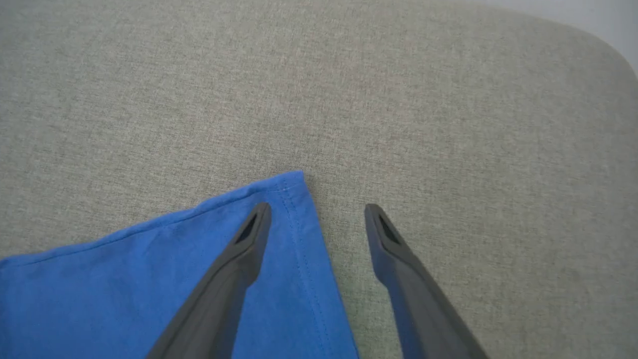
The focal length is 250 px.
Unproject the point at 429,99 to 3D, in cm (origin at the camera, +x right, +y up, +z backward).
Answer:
(8.6, 6.0, -18.9)

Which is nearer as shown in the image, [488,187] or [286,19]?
[488,187]

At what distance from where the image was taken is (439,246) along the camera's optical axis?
155 mm

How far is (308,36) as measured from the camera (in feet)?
0.66

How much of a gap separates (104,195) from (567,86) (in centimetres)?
37.7

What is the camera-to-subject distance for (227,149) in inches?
6.46

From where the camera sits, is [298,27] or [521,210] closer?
[521,210]

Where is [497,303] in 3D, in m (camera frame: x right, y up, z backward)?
(0.112, -0.079, -0.149)

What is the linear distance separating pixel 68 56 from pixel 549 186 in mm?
382

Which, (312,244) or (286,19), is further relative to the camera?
(286,19)

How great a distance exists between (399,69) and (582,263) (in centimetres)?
19.2

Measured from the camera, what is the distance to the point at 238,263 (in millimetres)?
74

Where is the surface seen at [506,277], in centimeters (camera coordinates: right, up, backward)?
(12.1, -6.4, -15.4)

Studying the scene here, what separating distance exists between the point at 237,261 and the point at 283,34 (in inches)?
7.56

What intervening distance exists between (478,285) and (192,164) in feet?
0.65

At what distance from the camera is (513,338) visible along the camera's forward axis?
145 millimetres

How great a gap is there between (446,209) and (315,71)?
0.455ft

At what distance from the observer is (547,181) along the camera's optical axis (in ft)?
0.58

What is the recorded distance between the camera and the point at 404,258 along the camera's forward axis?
7.8cm

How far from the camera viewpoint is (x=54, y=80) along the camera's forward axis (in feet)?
0.58

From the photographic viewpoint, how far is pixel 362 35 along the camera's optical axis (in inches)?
8.15
